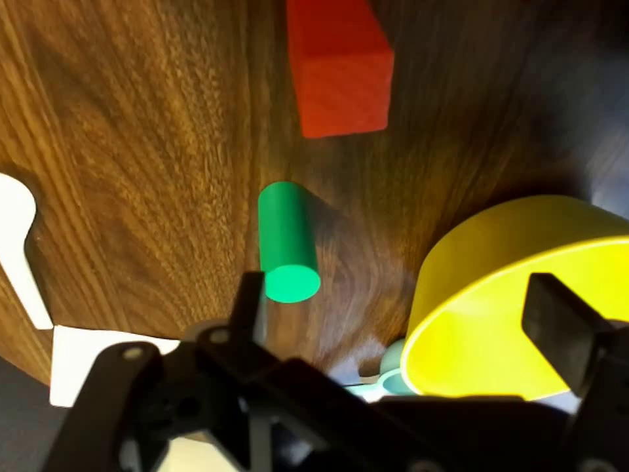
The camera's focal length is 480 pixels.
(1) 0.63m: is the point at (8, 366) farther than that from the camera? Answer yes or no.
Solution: Yes
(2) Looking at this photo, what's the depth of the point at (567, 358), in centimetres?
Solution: Looks like 13.6cm.
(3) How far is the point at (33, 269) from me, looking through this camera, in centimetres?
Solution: The camera is 28.7cm from the point at (33, 269).
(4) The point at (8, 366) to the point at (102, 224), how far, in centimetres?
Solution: I get 120.7cm.
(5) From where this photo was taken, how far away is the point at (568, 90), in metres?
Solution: It's 0.240m away.
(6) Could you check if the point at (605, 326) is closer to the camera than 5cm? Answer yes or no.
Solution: No
